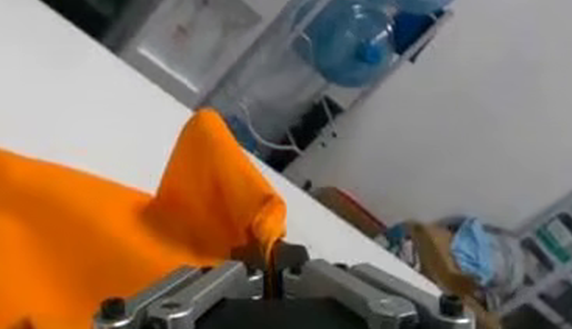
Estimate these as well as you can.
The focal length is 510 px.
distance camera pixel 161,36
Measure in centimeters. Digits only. 151.8
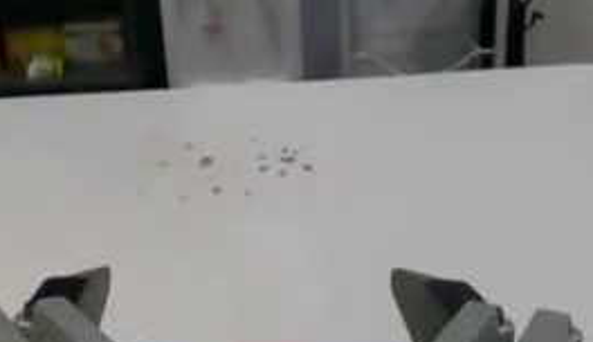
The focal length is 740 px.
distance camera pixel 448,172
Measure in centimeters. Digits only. 47.1
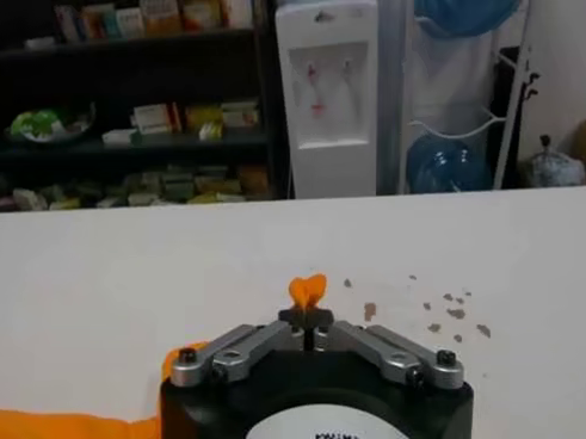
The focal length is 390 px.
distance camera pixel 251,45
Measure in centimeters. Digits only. 150.8
